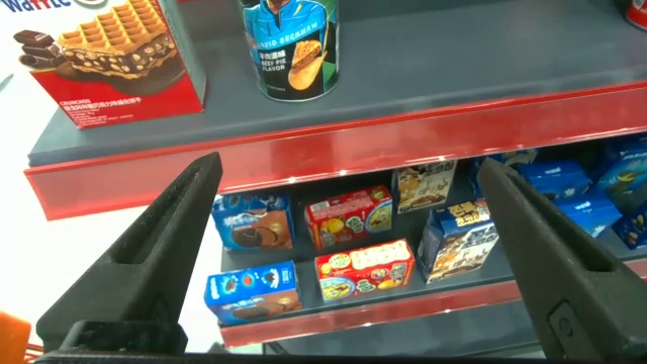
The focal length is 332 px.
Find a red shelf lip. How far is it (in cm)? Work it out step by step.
Pixel: (334, 142)
Endpoints: (335, 124), (343, 173)
Span in the image = sqrt((343 - 335)**2 + (173 - 124)**2) = 50 px
Real span ~ 3.8 cm
Depth = focal length * real span / span in the image = 332 * 3.8 / 50 = 25.2 cm
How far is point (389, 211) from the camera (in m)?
0.609
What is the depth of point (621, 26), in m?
0.291
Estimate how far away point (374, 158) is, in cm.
24.6
